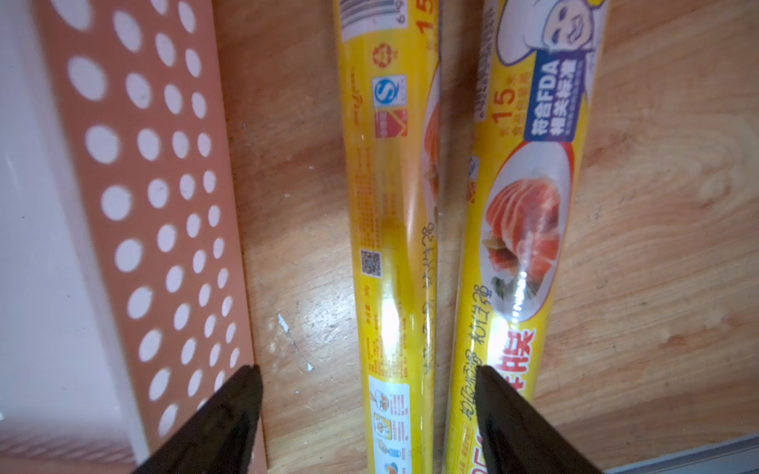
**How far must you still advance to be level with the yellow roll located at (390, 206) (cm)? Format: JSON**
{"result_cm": 3.5}

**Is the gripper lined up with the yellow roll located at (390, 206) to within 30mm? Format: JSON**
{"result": false}

